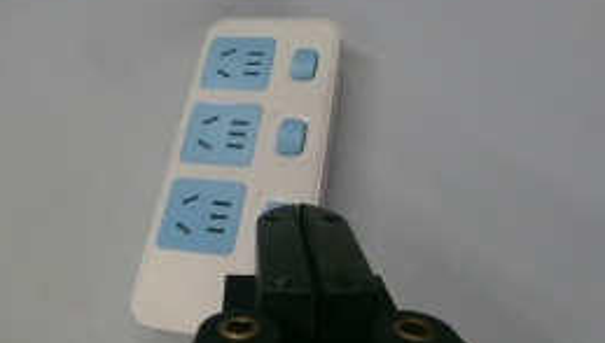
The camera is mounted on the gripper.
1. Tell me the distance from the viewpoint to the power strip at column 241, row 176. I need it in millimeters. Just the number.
221
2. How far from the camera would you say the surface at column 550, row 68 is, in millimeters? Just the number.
267
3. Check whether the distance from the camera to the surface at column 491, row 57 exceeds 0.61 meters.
no
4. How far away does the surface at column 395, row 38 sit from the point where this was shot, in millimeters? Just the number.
289
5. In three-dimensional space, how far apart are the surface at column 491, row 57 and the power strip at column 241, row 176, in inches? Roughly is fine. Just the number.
6
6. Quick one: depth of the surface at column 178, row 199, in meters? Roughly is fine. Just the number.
0.22
